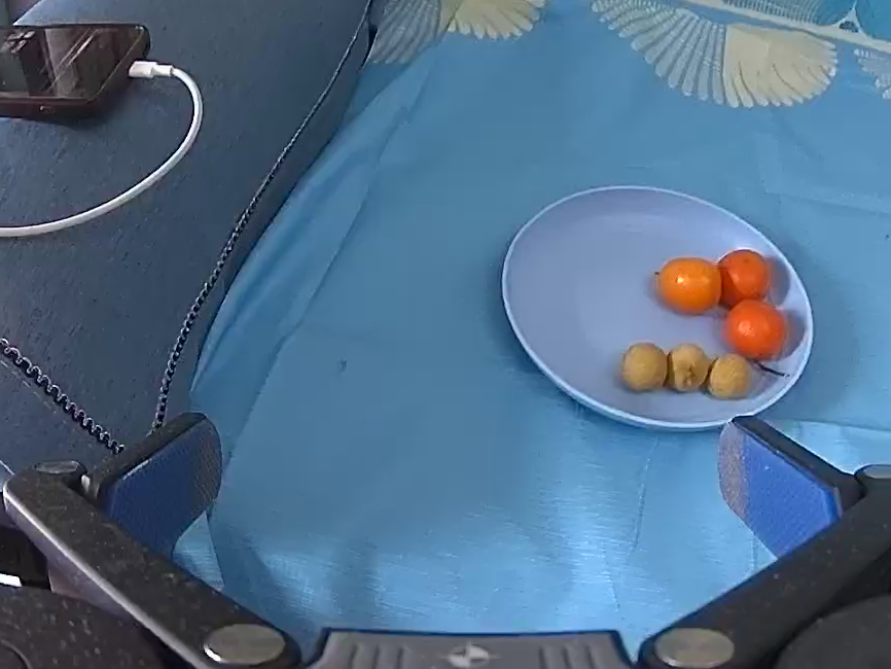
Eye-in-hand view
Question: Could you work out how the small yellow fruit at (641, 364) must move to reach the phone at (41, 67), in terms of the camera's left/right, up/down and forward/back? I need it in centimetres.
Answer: Left 32.2 centimeters, up 16.1 centimeters, back 6.7 centimeters.

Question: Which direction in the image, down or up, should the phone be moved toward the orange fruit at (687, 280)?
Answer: Down.

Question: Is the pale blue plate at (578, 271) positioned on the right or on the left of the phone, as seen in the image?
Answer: Right.

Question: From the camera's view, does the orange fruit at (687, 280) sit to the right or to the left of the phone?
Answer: Right.

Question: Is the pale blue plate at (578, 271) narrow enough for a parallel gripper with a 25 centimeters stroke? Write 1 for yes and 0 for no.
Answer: 1

